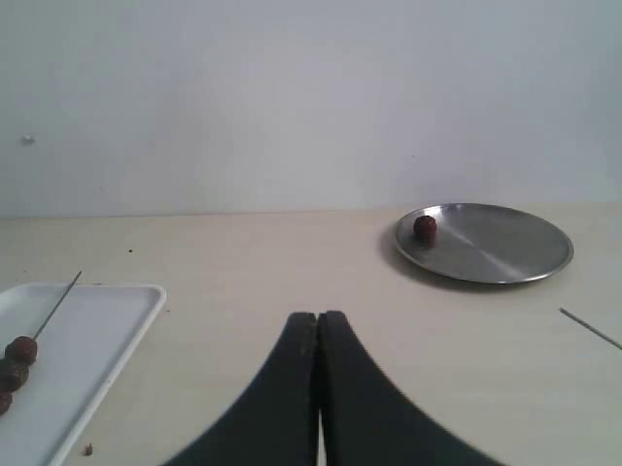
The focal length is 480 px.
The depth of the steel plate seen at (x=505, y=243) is 59 cm.
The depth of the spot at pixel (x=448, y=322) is 47 cm.
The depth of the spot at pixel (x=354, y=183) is 70 cm.
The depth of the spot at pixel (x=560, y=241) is 57 cm.
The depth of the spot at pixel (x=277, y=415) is 7 cm.
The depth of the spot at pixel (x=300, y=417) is 7 cm.
